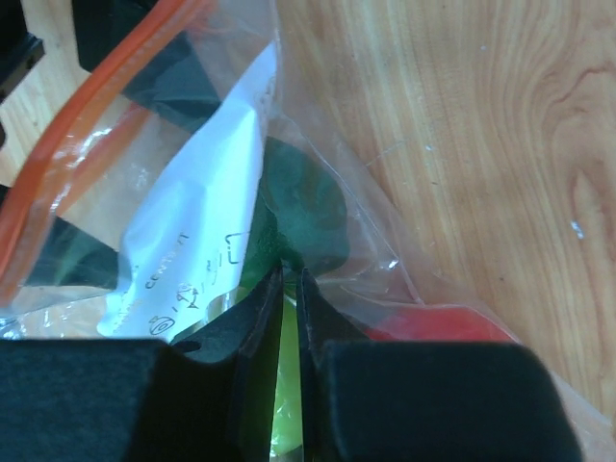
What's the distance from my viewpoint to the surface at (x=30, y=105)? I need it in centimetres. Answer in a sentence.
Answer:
The surface at (x=30, y=105) has a depth from the camera of 22.2cm.
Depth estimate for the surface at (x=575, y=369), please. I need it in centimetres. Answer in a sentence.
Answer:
The camera sees the surface at (x=575, y=369) at a depth of 19.3cm.
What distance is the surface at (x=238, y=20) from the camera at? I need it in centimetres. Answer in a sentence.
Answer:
The range from the camera to the surface at (x=238, y=20) is 18.6cm.
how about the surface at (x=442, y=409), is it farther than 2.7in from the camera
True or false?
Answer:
False
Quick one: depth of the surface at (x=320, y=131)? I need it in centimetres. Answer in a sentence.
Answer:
The z-distance from the camera to the surface at (x=320, y=131) is 19.1cm.
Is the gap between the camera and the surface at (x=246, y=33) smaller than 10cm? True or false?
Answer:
False
